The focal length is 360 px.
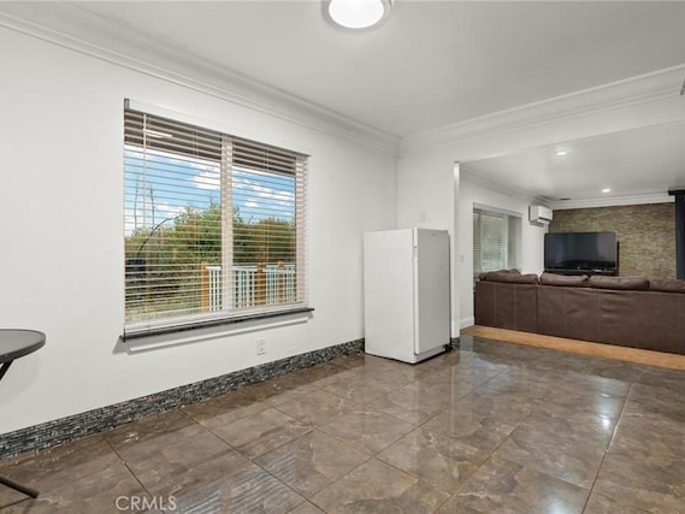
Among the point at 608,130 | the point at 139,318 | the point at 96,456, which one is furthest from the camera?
the point at 608,130

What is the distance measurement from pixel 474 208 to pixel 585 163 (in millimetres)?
1590

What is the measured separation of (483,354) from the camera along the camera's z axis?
387cm

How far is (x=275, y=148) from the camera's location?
3247 mm

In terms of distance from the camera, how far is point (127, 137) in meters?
2.43

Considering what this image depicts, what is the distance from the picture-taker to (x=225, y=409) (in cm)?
255

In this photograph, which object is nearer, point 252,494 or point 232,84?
point 252,494

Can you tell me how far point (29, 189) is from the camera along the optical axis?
2.05m

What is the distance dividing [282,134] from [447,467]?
9.34 feet

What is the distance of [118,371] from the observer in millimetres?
2345

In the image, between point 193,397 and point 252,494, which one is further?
point 193,397

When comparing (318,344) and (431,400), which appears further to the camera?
(318,344)

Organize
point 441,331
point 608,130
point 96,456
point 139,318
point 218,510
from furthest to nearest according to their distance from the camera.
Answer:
point 441,331 > point 608,130 > point 139,318 > point 96,456 > point 218,510

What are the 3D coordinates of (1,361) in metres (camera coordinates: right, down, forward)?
(-1.35, 0.42, 1.47)

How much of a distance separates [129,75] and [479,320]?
5.10 metres

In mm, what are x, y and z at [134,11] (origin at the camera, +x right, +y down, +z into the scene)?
(-1196, -1414, 2112)

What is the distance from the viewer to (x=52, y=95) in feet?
6.98

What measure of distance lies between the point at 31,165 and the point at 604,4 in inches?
131

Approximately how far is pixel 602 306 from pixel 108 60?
5308 mm

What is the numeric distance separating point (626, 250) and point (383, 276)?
691cm

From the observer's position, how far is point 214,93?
111 inches

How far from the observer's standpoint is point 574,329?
14.6ft

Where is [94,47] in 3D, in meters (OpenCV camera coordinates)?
(-1.52, -1.28, 2.25)
